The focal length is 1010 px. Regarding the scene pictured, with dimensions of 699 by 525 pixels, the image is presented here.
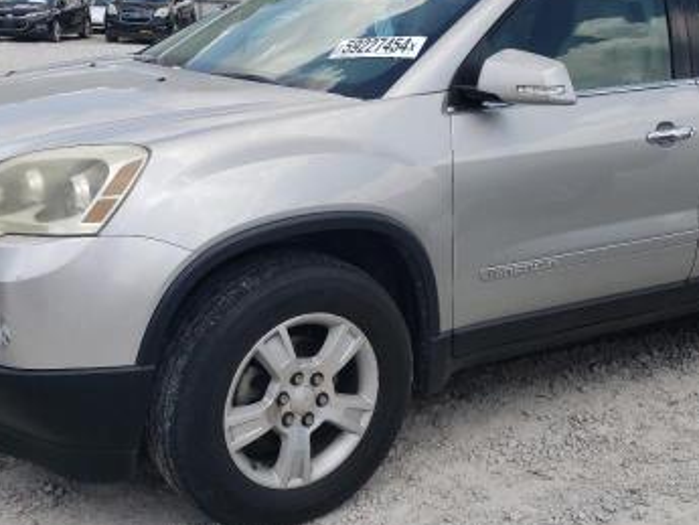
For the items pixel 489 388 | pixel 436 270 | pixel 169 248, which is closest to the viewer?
pixel 169 248

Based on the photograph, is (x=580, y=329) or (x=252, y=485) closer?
(x=252, y=485)

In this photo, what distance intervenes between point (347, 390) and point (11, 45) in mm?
22134

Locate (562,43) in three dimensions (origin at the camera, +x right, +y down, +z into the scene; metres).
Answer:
(0.74, -0.76, 3.47)

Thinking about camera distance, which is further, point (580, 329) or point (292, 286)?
point (580, 329)

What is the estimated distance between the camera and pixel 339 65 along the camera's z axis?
335cm

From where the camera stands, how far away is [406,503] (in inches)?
127

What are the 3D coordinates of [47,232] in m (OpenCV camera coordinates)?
(-0.78, -0.08, 2.67)

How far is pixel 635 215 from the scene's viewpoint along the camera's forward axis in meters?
3.59

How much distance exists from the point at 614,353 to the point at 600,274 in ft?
3.52

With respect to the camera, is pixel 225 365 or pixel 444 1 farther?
pixel 444 1

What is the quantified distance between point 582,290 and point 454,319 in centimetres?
57

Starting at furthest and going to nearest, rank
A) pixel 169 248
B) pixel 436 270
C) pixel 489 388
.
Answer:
pixel 489 388 → pixel 436 270 → pixel 169 248

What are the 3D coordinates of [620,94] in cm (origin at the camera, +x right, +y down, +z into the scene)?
(97, -60, 354)

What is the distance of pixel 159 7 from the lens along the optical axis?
2640 cm

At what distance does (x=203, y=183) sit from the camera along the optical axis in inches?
109

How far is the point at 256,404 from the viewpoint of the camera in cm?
291

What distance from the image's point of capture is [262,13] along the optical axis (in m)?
4.10

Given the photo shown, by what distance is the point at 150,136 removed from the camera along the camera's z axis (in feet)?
9.25

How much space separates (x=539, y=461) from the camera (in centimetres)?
353

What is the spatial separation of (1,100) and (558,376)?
245cm

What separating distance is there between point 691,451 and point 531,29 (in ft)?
5.28

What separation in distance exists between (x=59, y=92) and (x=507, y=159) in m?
1.48
